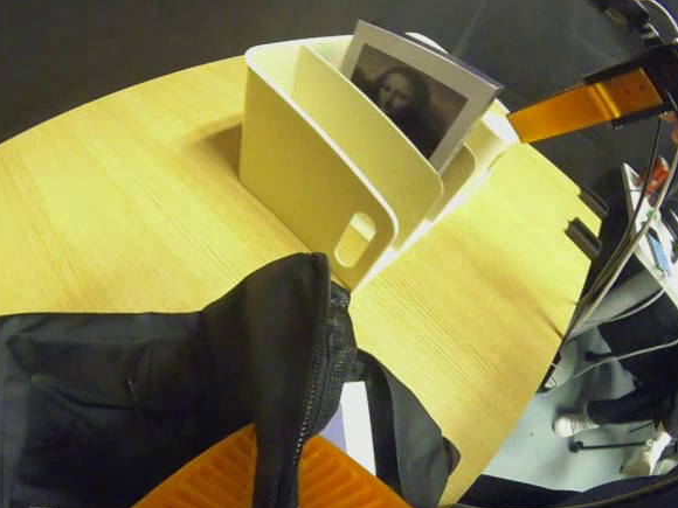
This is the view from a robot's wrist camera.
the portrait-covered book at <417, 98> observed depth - 14.3 inches
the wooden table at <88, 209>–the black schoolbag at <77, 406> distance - 10.6 inches
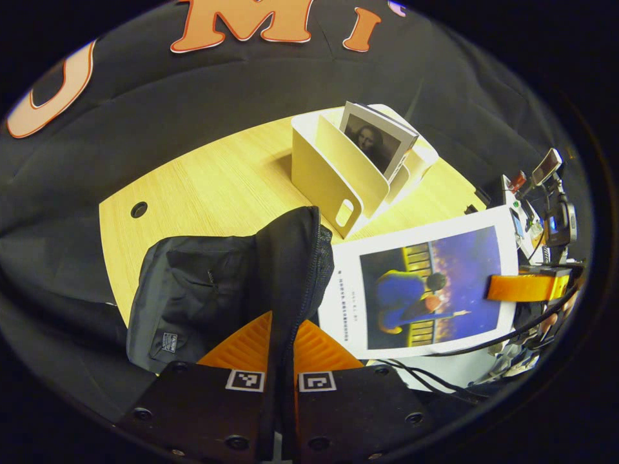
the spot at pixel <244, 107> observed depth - 20.1 inches
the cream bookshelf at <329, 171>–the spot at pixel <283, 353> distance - 13.4 inches
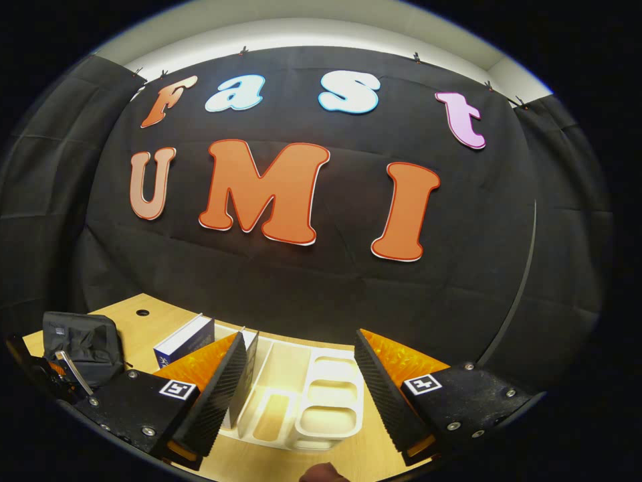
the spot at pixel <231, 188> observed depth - 21.5 inches
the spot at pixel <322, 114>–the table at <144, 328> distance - 36.1 inches
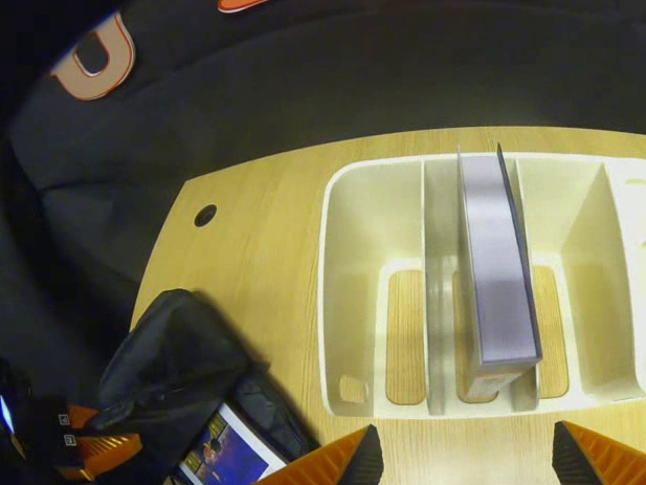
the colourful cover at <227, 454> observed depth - 12.9 inches
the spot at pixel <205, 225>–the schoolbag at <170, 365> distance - 12.4 inches
